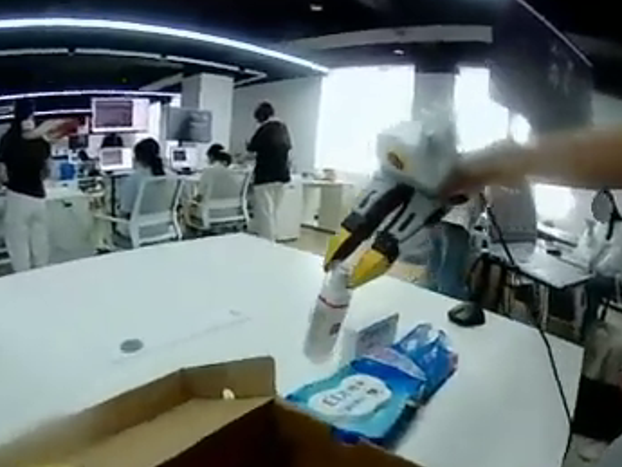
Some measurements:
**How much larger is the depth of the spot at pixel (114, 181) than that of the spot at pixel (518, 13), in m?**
Approximately 2.238 m

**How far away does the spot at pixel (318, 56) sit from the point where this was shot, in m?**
Approximately 5.181 m

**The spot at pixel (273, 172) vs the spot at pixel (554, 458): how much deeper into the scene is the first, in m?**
Approximately 3.243 m

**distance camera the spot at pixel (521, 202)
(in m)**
Approximately 1.073 m

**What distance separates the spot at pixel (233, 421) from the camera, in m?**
Approximately 0.277 m

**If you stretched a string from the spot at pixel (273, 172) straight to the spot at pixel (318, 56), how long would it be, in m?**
Approximately 2.634 m

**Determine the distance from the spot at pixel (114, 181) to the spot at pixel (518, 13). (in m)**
Approximately 3.193 m

